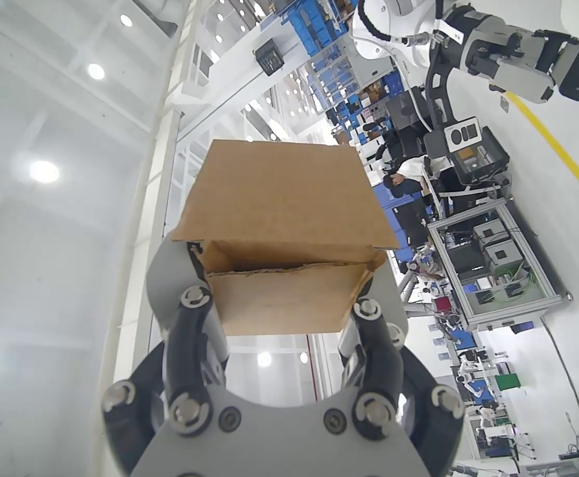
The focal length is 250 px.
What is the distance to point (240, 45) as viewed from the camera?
20.210ft

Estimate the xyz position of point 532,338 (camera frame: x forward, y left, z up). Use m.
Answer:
(3.425, -3.574, -1.470)

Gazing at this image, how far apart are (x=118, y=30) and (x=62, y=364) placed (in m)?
7.517

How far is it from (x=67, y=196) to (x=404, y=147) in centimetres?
598.4

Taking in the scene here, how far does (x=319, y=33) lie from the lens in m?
6.110

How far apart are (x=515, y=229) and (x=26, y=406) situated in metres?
6.617

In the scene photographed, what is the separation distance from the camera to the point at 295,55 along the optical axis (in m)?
6.484

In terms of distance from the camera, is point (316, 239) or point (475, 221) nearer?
point (316, 239)

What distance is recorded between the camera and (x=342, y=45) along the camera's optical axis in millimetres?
5511

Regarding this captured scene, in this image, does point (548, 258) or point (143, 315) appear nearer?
point (548, 258)

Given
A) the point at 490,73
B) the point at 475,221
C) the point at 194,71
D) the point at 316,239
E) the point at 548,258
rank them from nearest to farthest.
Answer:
the point at 316,239 < the point at 490,73 < the point at 548,258 < the point at 475,221 < the point at 194,71

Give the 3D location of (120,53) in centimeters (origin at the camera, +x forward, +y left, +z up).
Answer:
(580.8, 417.1, 458.4)

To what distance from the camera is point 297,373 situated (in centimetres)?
660.3

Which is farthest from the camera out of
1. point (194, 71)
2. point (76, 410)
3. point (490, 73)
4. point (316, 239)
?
point (194, 71)

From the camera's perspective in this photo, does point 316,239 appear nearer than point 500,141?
Yes

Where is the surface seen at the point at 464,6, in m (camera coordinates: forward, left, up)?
(0.244, -0.182, 0.242)

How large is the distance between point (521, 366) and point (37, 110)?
10.085 metres

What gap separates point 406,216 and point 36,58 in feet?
23.133

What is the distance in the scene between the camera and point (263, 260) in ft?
0.334

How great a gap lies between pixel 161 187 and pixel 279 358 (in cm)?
512.0

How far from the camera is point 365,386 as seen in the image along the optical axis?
0.216ft

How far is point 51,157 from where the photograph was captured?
409.8cm

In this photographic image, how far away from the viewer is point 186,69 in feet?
21.080
